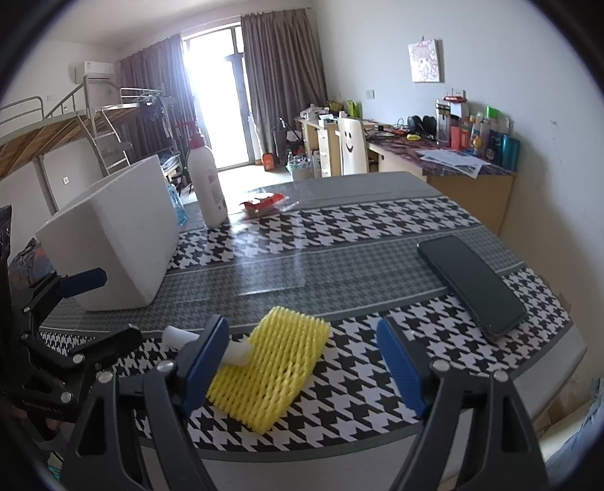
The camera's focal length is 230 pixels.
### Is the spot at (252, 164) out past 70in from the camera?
yes

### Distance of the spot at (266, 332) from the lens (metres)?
Maybe 0.198m.

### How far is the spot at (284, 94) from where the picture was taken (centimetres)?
292.5cm.

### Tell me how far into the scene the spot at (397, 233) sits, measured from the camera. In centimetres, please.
Roughly 31.9cm.

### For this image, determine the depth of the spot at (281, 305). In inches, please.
Depth: 9.4in.

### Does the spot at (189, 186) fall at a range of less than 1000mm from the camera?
no

